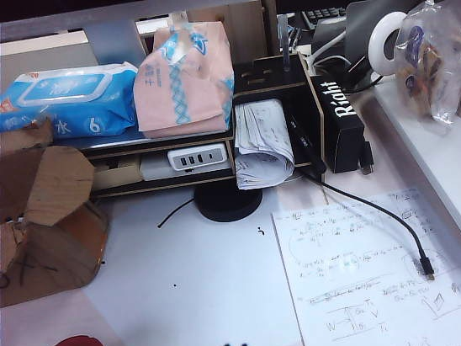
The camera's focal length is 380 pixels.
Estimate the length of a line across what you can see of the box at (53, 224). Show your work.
Actual size: about 18.0 cm
Opposite edges: (53, 146), (53, 293)
Size in pixels = 293 - 146 = 147 px
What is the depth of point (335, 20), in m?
0.827
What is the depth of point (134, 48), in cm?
56.6
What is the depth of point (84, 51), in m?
0.612
